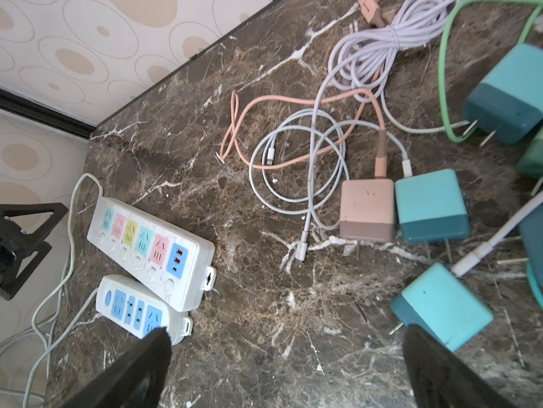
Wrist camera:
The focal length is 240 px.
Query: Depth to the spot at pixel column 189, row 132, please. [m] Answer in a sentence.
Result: The z-distance from the camera to the spot at pixel column 189, row 132 is 0.393 m.
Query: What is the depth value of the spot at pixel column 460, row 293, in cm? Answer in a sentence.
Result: Looking through the camera, the spot at pixel column 460, row 293 is about 14.1 cm away.
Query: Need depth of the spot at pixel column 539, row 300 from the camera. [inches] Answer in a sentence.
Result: In this image, the depth of the spot at pixel column 539, row 300 is roughly 5.4 in.
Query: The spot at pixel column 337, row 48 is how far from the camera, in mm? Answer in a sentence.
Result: The spot at pixel column 337, row 48 is at a depth of 205 mm.
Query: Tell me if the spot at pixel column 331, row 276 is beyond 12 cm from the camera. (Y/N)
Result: Y
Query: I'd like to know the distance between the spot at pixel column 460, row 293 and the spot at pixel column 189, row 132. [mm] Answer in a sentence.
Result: In the real scene, the spot at pixel column 460, row 293 and the spot at pixel column 189, row 132 are separated by 389 mm, point to point.
